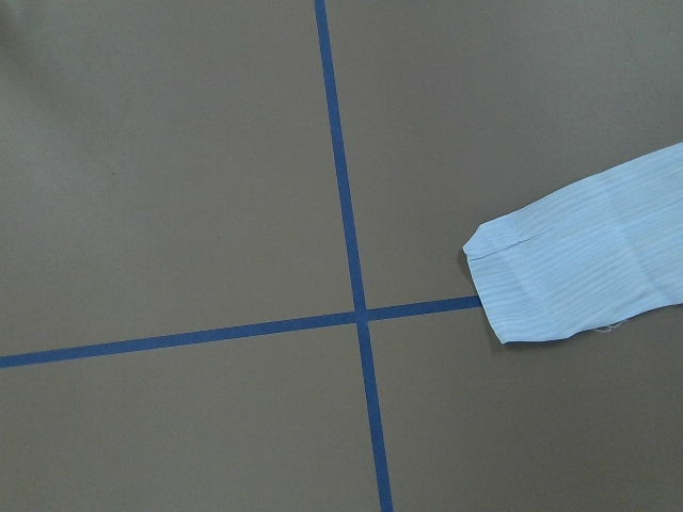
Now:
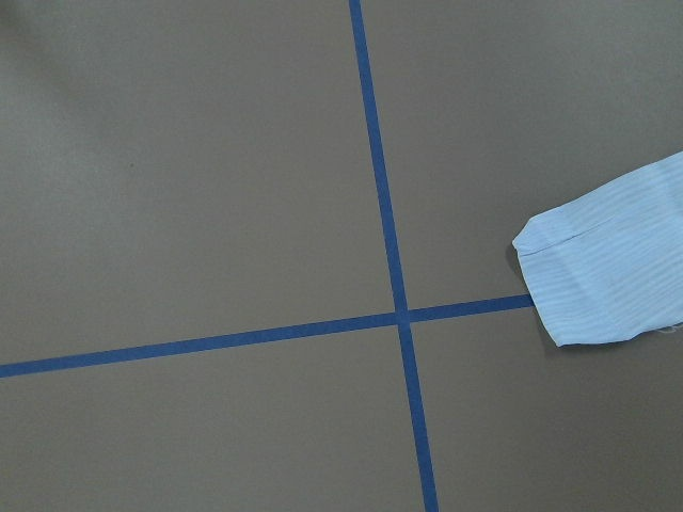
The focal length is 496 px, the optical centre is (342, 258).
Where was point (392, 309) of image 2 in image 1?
[351, 309]
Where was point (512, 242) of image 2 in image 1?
[463, 247]
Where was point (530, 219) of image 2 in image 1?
[480, 226]
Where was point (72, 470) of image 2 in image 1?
[55, 455]
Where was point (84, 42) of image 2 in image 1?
[70, 57]
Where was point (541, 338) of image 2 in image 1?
[488, 336]
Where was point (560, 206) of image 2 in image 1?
[508, 214]
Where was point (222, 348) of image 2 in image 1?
[195, 343]
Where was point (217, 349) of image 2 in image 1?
[190, 344]
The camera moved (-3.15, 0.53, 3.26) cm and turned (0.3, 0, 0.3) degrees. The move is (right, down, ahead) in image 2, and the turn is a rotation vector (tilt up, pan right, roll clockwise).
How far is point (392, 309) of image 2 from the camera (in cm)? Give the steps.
Same point in image 1: (351, 309)
Lens distortion: small
Corrected for the turn = (351, 309) rotated by (-0.3, 0, -0.3) degrees = (351, 312)
Shift in x = 351 - 392 = -41 px
Pixels from centre = 351 - 342 = 9 px
Depth = (focal length * move right - pixels from centre * move ahead) / shift = (496 * (-3.15) - 9 * 3.26) / (-41) = (-1562.4 - 29.34) / (-41) = -1591.74 / (-41) = 38.8 cm
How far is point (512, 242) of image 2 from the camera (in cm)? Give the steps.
Same point in image 1: (463, 247)
Lens distortion: small
Corrected for the turn = (463, 247) rotated by (-0.3, 0, -0.3) degrees = (463, 249)
Shift in x = 463 - 512 = -49 px
Pixels from centre = 463 - 342 = 121 px
Depth = (focal length * move right - pixels from centre * move ahead) / shift = (496 * (-3.15) - 121 * 3.26) / (-49) = (-1562.4 - 394.46) / (-49) = -1956.86 / (-49) = 39.9 cm
